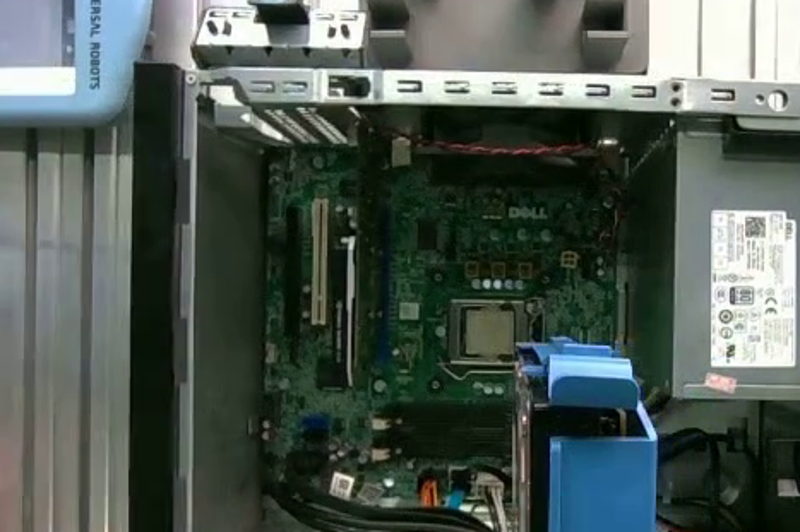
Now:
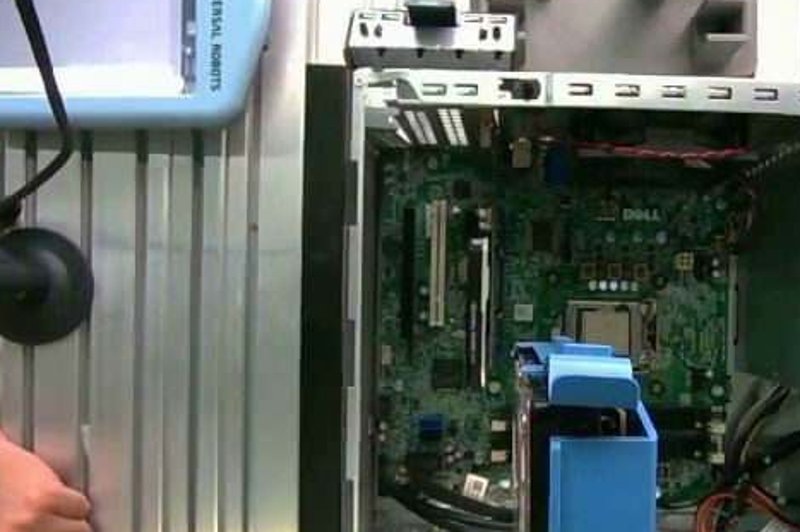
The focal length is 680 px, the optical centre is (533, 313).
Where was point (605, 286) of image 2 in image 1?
[489, 285]
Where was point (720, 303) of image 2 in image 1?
[607, 302]
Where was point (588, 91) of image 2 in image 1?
[417, 88]
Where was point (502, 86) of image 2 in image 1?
[334, 83]
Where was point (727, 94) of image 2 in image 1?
[558, 90]
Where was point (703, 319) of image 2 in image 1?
[590, 317]
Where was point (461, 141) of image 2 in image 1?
[341, 139]
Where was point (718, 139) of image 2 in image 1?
[560, 135]
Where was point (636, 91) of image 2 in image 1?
[466, 88]
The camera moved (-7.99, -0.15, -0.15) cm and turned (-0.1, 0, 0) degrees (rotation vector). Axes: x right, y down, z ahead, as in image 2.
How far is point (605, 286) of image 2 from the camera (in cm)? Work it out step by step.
Match in image 1: (489, 285)
Lens distortion: small
Corrected for the turn = (489, 285) rotated by (0.1, 0, 0) degrees = (489, 284)
Shift in x = 489 - 605 = -116 px
Pixels from centre = 489 - 533 = -44 px
Depth = (focal length · move right - pixels from centre · move ahead) / shift = (680 · (-7.99) - (-44) · (-0.15)) / (-116) = (-5433.2 - 6.6) / (-116) = -5439.8 / (-116) = 46.9 cm
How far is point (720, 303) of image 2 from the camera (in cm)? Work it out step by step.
Match in image 1: (607, 302)
Lens distortion: small
Corrected for the turn = (607, 302) rotated by (0.1, 0, 0) degrees = (607, 301)
Shift in x = 607 - 720 = -113 px
Pixels from centre = 607 - 533 = 74 px
Depth = (focal length · move right - pixels from centre · move ahead) / shift = (680 · (-7.99) - 74 · (-0.15)) / (-113) = (-5433.2 - (-11.1)) / (-113) = -5422.1 / (-113) = 48.0 cm
